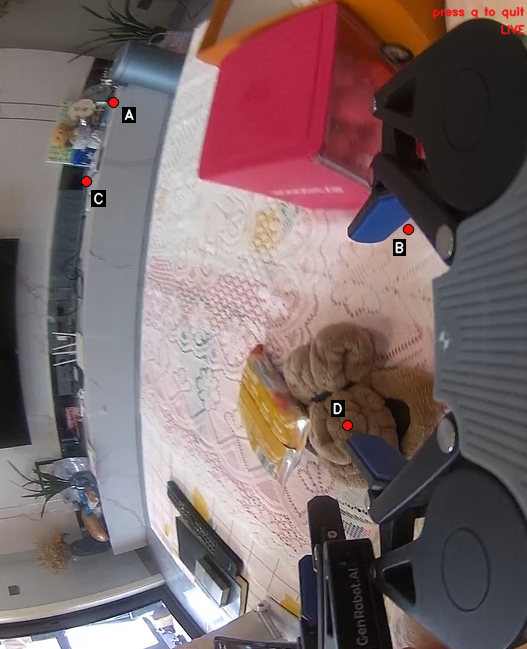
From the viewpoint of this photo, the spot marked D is 208 mm away.
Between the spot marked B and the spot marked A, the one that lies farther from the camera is the spot marked A.
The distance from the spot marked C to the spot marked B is 1891 mm.
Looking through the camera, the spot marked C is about 1555 mm away.
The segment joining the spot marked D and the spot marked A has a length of 1884 mm.
